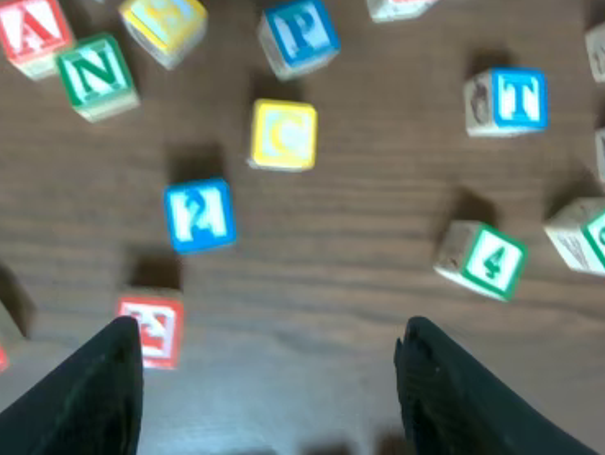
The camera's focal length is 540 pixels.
To move the green cube at (92, 68) toward the middle of the image, do I slide it right or left?
right
Where would you grab the green cube at (92, 68), its right or left side, to pull it in toward the middle of the image?
right
